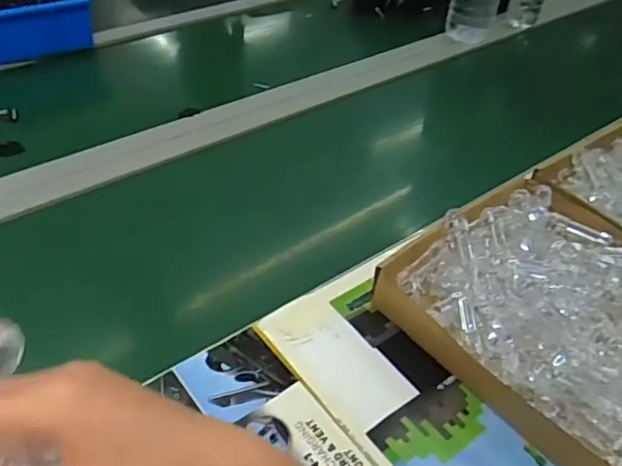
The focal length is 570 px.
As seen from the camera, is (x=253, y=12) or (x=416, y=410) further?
(x=253, y=12)

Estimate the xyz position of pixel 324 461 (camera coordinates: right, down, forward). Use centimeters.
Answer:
(1.1, 19.3, 48.5)

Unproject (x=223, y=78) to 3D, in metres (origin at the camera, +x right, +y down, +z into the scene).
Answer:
(-0.238, -0.417, 1.523)

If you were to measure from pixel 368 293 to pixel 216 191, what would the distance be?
42.4 cm

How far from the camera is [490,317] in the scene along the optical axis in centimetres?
53.5

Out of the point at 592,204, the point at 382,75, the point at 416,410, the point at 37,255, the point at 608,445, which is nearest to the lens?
the point at 608,445

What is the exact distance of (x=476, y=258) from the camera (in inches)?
22.73

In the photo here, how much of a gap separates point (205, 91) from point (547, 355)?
4.150 ft

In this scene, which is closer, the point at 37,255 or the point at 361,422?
the point at 361,422

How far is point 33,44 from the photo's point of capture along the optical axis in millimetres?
934

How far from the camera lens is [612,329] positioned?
1.830ft

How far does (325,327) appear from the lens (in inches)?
23.03

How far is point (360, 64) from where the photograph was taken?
1059 millimetres

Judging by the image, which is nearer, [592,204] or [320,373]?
[320,373]

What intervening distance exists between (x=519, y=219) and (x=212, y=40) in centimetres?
109.3

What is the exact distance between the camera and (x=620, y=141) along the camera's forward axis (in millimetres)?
790

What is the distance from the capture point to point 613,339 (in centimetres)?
54.7

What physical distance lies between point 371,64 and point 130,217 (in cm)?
52.0

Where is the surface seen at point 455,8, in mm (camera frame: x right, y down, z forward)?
(288, -451, 1138)

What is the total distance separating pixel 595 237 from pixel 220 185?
0.560 metres

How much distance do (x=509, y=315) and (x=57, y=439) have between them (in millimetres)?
416

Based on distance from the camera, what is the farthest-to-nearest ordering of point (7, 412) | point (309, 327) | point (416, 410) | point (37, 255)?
point (37, 255) → point (309, 327) → point (416, 410) → point (7, 412)

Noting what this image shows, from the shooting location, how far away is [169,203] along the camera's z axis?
95.3cm
